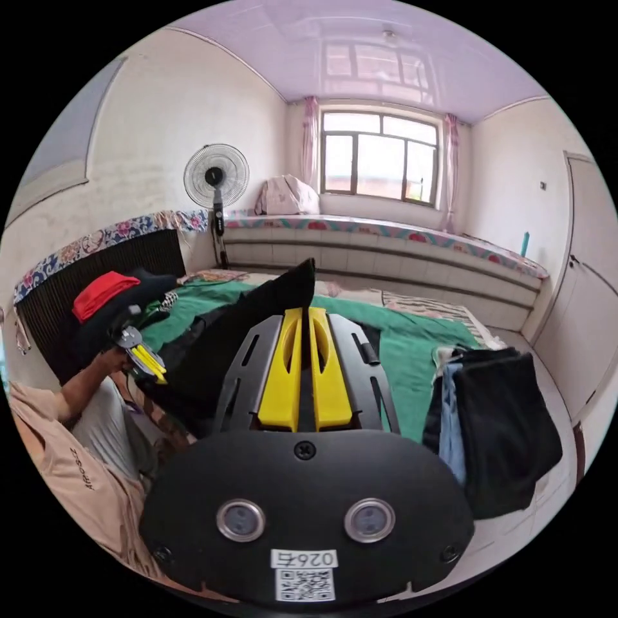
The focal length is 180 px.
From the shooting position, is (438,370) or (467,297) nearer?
(438,370)

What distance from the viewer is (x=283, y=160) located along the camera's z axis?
2900mm

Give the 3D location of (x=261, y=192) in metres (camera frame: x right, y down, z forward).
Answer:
(-0.872, -2.061, 2.634)

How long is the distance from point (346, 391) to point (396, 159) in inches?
166.75

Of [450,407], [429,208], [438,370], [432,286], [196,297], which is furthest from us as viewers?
[429,208]

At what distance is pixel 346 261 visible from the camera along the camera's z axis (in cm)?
170.5

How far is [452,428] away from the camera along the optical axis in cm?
31.7

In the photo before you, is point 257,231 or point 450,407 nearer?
point 450,407

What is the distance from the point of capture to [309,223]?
1.59 m

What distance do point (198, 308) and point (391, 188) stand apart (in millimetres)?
3845

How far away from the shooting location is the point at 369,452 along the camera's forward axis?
43 mm

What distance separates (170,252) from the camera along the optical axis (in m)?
1.30

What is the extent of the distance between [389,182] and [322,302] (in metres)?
3.45

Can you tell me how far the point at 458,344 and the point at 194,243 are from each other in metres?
2.35

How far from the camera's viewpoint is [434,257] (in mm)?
1434

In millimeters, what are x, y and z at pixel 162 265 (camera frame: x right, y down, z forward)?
(-1329, -425, 1253)

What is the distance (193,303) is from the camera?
1.03 meters

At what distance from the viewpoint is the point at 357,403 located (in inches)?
2.50

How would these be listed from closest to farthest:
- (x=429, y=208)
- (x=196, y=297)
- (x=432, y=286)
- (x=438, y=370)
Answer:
1. (x=438, y=370)
2. (x=196, y=297)
3. (x=432, y=286)
4. (x=429, y=208)

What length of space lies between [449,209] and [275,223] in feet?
10.90

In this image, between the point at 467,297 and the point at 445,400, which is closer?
the point at 445,400

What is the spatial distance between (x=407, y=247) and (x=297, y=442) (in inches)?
70.80

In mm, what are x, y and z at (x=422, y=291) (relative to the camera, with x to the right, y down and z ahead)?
(1129, -219, 1639)
